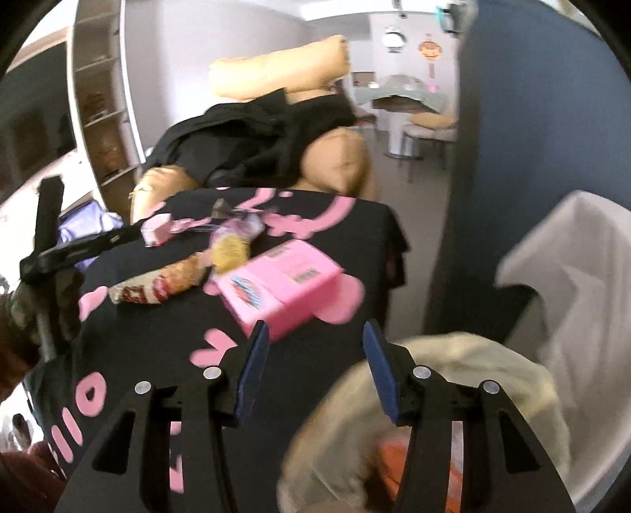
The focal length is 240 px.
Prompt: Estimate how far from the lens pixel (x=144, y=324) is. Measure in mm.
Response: 245 mm from the camera.

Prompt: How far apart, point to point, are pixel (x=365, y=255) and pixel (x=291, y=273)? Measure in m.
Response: It comes to 0.131 m.

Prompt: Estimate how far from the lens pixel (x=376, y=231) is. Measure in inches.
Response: It's about 14.7 in away.

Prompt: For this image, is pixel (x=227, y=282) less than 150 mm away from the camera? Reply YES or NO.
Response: NO.

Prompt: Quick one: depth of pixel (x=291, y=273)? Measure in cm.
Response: I'd say 23.7 cm.

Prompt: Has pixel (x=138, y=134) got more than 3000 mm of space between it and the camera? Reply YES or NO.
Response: NO.

